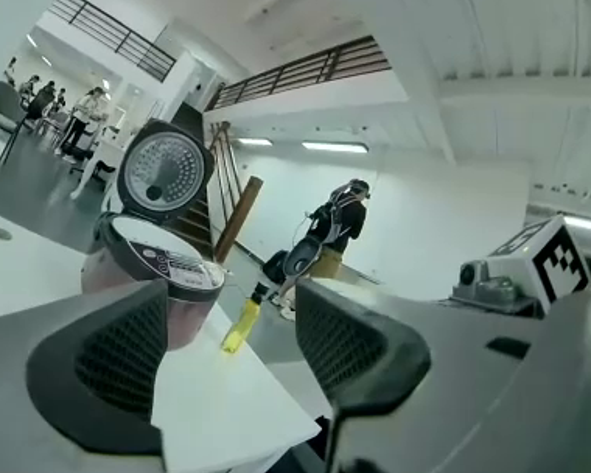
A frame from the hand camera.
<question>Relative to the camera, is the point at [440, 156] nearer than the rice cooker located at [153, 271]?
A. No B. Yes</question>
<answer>A</answer>
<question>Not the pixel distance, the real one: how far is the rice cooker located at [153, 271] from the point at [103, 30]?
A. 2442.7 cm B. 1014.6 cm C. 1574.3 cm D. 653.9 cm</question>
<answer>D</answer>
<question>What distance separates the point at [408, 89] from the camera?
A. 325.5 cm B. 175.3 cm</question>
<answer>B</answer>
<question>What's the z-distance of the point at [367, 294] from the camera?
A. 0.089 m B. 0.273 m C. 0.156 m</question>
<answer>A</answer>
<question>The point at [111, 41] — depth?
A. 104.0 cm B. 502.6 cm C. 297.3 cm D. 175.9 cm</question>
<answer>C</answer>
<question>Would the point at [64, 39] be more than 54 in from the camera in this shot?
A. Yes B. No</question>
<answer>A</answer>
